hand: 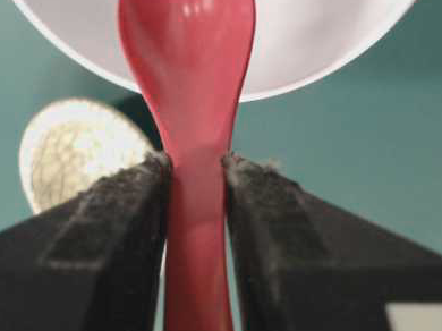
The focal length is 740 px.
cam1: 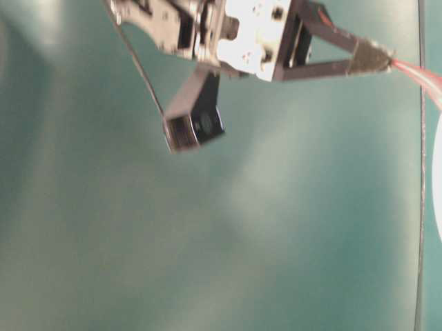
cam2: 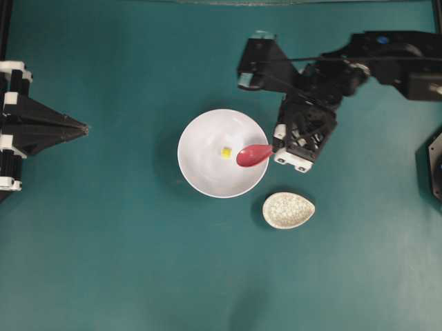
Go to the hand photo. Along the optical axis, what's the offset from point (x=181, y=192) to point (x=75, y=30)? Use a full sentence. The depth gap between point (x=181, y=192) and the farther point (x=75, y=30) is 0.070m.
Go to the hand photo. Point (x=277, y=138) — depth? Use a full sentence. Point (x=277, y=138) appears at a camera distance of 0.293m.
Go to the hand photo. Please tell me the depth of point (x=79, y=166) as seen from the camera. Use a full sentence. From the look of it, point (x=79, y=166) is 0.301m from the camera.
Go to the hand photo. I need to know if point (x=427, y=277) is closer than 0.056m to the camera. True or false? false
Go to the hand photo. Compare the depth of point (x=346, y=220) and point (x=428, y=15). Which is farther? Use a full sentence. Of the two, point (x=346, y=220) and point (x=428, y=15), the farther is point (x=428, y=15).
